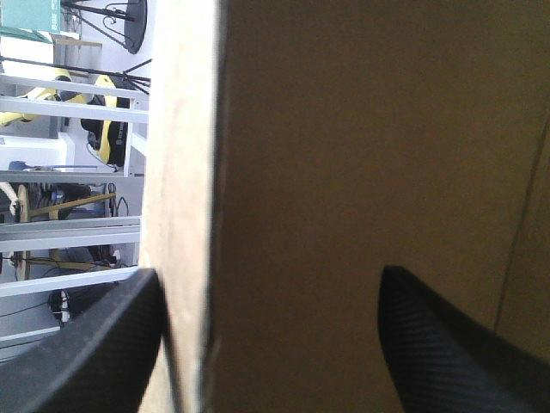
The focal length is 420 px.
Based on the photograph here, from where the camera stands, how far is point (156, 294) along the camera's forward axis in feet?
0.361

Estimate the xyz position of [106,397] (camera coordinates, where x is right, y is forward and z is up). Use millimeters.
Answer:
(-32, 82, -41)

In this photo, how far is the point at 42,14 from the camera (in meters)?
3.183

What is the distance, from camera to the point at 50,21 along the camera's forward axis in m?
3.212

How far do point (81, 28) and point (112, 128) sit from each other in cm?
124.7

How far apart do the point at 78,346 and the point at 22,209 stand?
375.5 cm

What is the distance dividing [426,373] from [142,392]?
0.065m

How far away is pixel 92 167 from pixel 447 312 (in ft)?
13.142

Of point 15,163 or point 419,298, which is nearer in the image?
point 419,298

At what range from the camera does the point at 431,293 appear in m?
0.100

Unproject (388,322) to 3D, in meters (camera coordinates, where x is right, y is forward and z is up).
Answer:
(0.030, 0.112, -0.036)

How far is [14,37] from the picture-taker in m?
3.284

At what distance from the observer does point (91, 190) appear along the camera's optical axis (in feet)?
11.970

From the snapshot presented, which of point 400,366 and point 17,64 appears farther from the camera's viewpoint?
point 17,64

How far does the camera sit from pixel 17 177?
3.089 metres

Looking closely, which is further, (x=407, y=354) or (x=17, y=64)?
(x=17, y=64)

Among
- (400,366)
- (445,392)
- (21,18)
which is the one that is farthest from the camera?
(21,18)

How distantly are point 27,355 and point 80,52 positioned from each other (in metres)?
4.541

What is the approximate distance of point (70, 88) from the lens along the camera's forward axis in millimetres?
2874

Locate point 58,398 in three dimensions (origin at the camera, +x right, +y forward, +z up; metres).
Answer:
(-0.031, 0.063, -0.031)

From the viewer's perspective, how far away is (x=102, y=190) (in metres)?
3.658

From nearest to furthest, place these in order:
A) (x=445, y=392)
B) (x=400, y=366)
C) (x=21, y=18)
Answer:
(x=445, y=392), (x=400, y=366), (x=21, y=18)

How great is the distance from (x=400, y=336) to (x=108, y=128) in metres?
3.331
